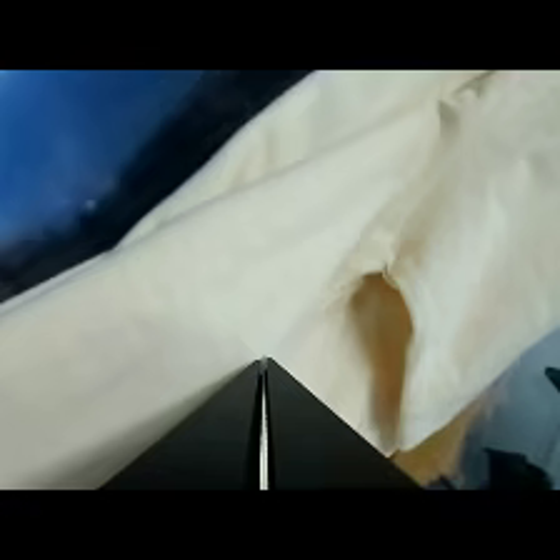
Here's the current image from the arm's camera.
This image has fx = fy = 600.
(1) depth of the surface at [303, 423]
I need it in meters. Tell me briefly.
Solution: Relative to the camera, the surface at [303, 423] sits at a depth of 0.131 meters.
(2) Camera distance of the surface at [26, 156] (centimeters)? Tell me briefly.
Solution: The estimated depth of the surface at [26, 156] from the camera is 15.6 centimeters.
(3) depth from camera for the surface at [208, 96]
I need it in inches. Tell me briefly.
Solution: The distance from the camera to the surface at [208, 96] is 7.6 inches.
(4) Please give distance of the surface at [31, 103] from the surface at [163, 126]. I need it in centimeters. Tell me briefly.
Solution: The 3D distance between the surface at [31, 103] and the surface at [163, 126] comes to 4.0 centimeters.
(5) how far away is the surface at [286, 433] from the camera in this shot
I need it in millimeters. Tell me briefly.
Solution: The surface at [286, 433] sits 127 millimeters from the camera.
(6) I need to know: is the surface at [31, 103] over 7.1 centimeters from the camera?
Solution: Yep
